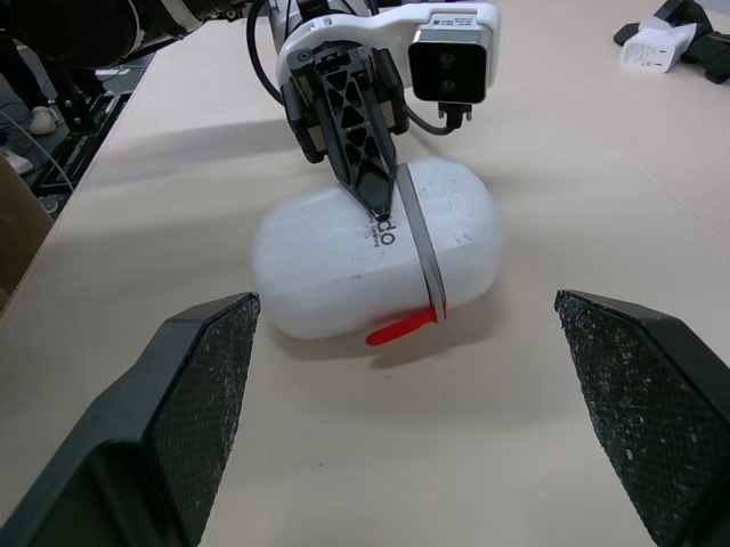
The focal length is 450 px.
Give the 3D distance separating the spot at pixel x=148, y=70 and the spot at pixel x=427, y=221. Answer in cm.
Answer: roughly 46.1 cm
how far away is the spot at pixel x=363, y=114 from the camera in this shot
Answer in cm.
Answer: It's 18.3 cm away.
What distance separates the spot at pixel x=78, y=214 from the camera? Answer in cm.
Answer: I'd say 29.8 cm.
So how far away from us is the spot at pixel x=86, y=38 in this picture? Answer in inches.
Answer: The spot at pixel x=86, y=38 sits about 9.7 in away.
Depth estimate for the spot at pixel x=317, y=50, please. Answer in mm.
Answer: It's roughly 203 mm from the lens.
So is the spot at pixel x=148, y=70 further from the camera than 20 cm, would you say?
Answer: Yes.
